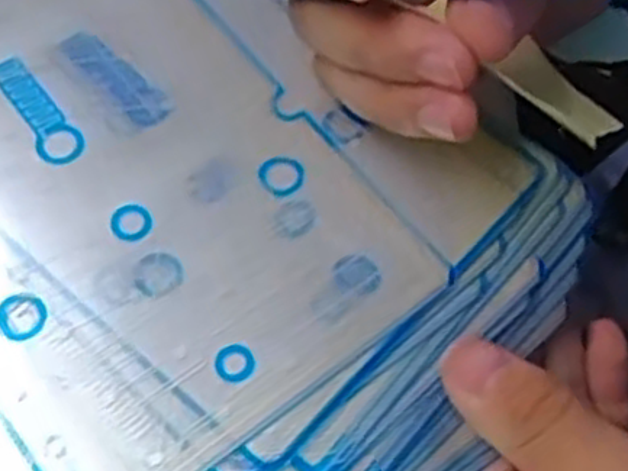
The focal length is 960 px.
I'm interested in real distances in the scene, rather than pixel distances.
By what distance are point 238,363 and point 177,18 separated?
0.337ft

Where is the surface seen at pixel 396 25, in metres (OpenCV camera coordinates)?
(0.019, -0.048, 0.219)

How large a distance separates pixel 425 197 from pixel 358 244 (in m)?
0.02

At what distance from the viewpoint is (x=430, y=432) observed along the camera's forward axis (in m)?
0.23

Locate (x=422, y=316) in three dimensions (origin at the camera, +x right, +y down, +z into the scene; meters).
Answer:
(0.027, 0.020, 0.233)

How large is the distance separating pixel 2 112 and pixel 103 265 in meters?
0.05

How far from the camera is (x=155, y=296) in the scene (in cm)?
23.4

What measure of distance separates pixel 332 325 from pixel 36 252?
0.07 meters

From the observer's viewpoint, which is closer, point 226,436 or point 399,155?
point 226,436

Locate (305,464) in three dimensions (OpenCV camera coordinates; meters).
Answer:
(-0.002, 0.052, 0.218)

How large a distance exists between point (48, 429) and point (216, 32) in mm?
117

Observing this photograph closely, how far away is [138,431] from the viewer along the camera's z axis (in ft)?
0.72

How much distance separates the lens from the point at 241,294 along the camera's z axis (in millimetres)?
235

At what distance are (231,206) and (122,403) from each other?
5.7cm

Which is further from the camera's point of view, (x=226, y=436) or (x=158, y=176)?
(x=158, y=176)

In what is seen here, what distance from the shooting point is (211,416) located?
0.722 ft

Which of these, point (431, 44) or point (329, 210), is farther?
point (329, 210)

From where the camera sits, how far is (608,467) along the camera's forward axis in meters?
0.20

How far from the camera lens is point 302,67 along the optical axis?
0.872 ft

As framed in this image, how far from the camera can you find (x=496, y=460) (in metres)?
0.23

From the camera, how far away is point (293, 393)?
223 millimetres
